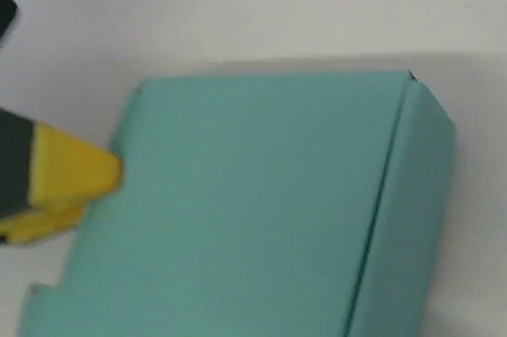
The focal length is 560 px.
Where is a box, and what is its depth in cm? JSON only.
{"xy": [252, 244], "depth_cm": 19.6}
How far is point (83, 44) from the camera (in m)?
0.374
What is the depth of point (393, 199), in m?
0.183
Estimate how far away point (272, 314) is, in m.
0.182
